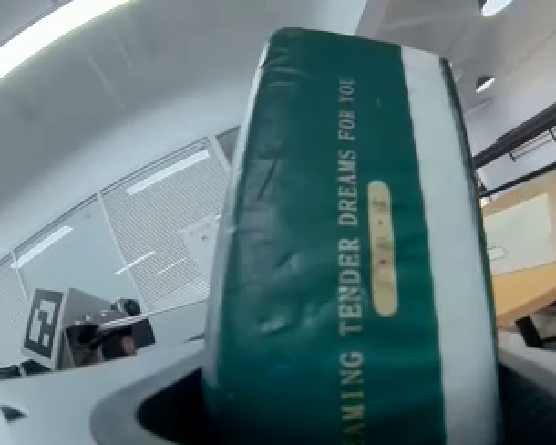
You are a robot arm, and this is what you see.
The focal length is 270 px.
I'd like to know which is nearer the camera: the surface at <505, 79> or the surface at <504, 22>. Use a full sentence.

Comparing the surface at <505, 79> and the surface at <504, 22>, the smaller distance from the camera belongs to the surface at <504, 22>.

I'd like to know which is nearer the camera: the surface at <535, 106> or the surface at <137, 113>. Use a full sentence.

Comparing the surface at <535, 106> and the surface at <137, 113>, the smaller distance from the camera belongs to the surface at <137, 113>.

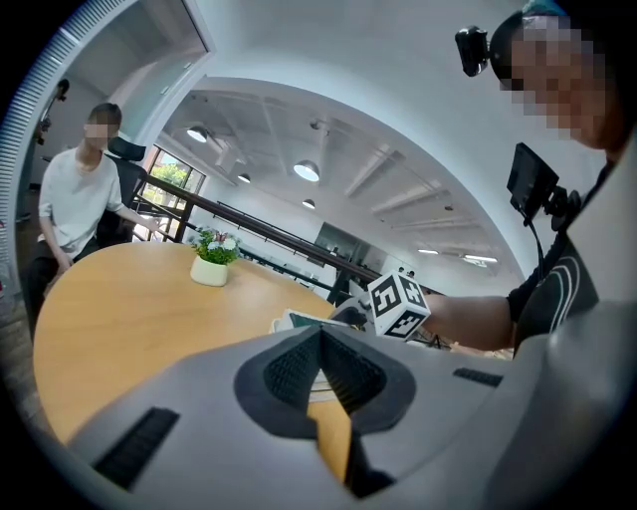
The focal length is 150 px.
I'd like to know which is nearer the camera: the surface at <355, 306> or the surface at <439, 267>. Use a full sentence.

Comparing the surface at <355, 306> and the surface at <439, 267>, the smaller distance from the camera belongs to the surface at <355, 306>.

I'd like to know which is nearer the camera: the surface at <426, 230> or the surface at <311, 266>. Use a full sentence.

Comparing the surface at <426, 230> and the surface at <311, 266>, the smaller distance from the camera belongs to the surface at <426, 230>.

